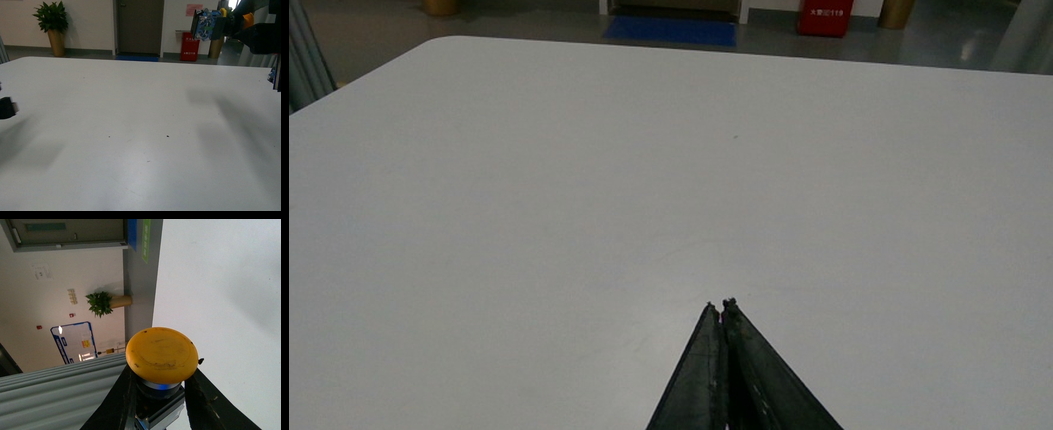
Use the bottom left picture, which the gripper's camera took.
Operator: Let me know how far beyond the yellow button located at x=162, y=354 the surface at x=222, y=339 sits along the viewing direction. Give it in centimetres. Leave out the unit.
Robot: 18.7
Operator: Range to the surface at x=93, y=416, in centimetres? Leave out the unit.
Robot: 6.1
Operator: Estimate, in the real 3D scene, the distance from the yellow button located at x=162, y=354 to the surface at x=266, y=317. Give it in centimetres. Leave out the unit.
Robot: 17.3
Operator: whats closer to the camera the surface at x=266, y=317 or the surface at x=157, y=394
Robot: surface at x=157, y=394
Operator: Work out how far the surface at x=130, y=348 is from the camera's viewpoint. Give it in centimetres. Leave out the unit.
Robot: 8.2
